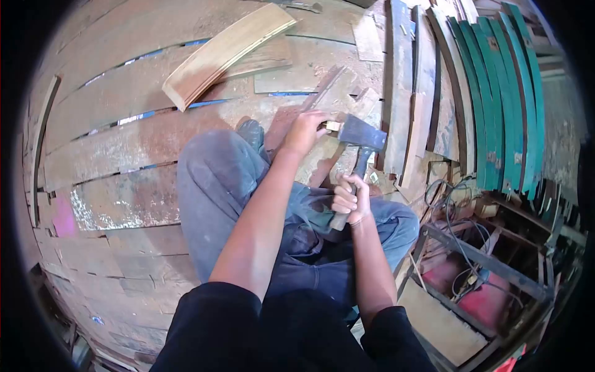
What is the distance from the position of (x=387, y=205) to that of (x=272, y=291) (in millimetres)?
362

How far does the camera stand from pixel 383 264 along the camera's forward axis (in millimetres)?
338

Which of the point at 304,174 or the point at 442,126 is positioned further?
the point at 442,126

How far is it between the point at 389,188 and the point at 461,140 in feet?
1.351

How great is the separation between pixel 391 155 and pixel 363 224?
0.286m

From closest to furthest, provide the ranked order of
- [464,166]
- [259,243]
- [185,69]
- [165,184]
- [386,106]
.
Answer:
[259,243] < [185,69] < [165,184] < [386,106] < [464,166]

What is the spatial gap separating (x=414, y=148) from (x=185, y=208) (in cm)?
66.1

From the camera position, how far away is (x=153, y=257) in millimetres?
448

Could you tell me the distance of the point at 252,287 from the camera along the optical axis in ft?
0.614

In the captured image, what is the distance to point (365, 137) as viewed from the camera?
0.420 m

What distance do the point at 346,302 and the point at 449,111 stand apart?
2.547ft

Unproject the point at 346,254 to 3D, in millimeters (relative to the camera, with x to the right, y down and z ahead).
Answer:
(117, 197, 487)

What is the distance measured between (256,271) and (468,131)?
2.868 feet

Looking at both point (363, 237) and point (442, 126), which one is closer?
point (363, 237)

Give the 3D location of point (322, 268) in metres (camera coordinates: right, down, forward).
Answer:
(0.041, 0.191, 0.391)

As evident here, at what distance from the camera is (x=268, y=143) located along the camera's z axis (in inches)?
18.96

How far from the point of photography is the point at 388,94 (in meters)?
0.542

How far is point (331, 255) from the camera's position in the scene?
0.494m

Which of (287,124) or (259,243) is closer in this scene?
(259,243)

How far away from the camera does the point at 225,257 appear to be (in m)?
0.199

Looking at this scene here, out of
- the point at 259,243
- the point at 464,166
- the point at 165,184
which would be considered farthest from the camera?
the point at 464,166

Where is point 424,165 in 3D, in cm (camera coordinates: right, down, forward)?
(51.5, -7.2, 69.4)

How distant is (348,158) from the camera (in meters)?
0.569
